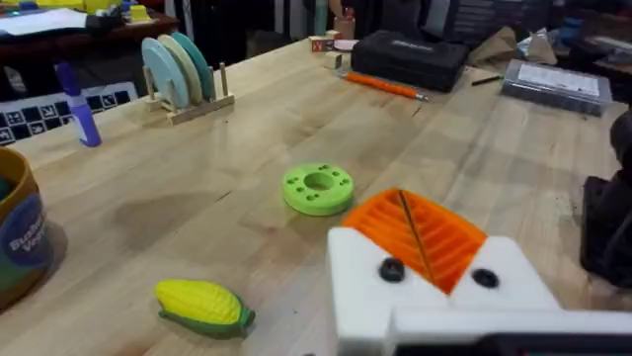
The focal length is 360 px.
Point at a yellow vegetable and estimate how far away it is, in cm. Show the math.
Position in the image: (202, 303)
Opposite edges: (155, 284), (248, 327)
Apparent size = sqrt((248 - 155)**2 + (327 - 284)**2) = 102 px
True size ~ 9.1 cm
Distance from the camera = focal length * true size / apparent size = 360 * 9.1 / 102 = 32.1 cm
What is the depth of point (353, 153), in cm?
54.4
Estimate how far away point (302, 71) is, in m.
0.811
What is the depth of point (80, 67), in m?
1.335
